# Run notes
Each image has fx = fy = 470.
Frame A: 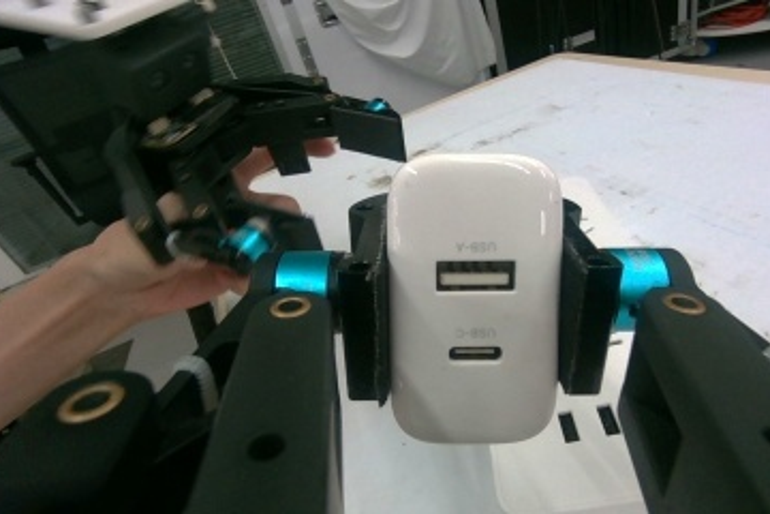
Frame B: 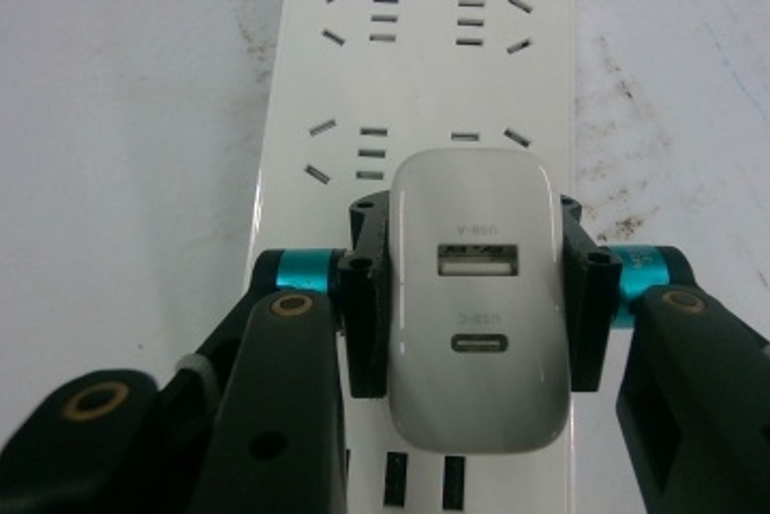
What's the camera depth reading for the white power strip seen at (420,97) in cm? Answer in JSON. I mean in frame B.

{"value_cm": 13.1}

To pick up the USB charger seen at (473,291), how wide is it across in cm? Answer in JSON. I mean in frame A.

{"value_cm": 3.3}

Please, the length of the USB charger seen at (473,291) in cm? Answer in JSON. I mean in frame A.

{"value_cm": 5.7}

